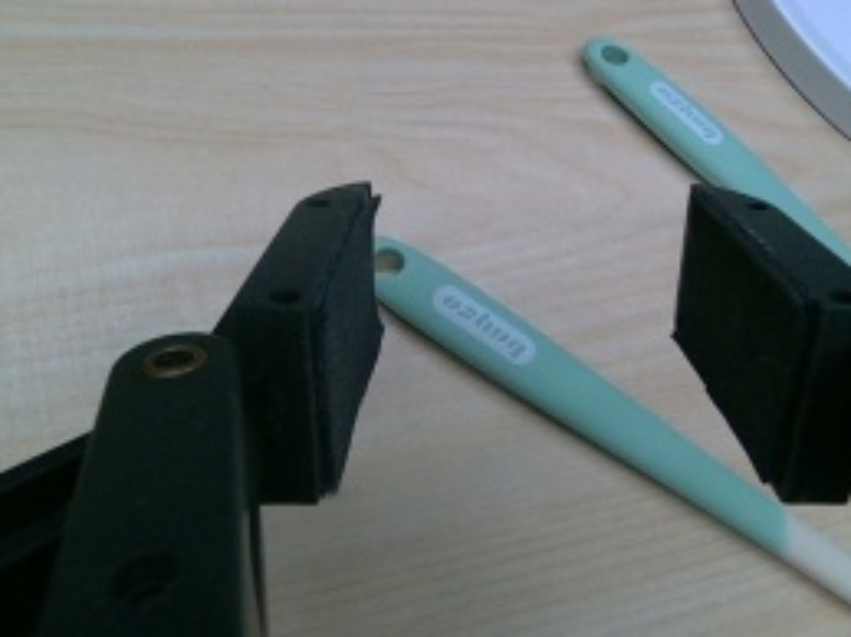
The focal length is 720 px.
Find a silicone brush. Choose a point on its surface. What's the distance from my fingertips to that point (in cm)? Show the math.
Where the fingertips would meet: at (546, 255), depth ~ 11.2 cm
Silicone brush: at (428, 293), depth ~ 15.2 cm
Forward = object depth - fingertip depth = 15.2 - 11.2 = 4.0 cm
Right of the fingertips ~ -2.1 cm
Down from the fingertips ~ 0.9 cm
Straight-line distance = sqrt(forward**2 + right**2 + down**2) = sqrt(4.0**2 + (-2.1)**2 + 0.9**2) = 4.6 cm
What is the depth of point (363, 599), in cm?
12.7
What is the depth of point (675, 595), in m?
0.140
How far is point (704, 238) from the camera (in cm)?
10.1
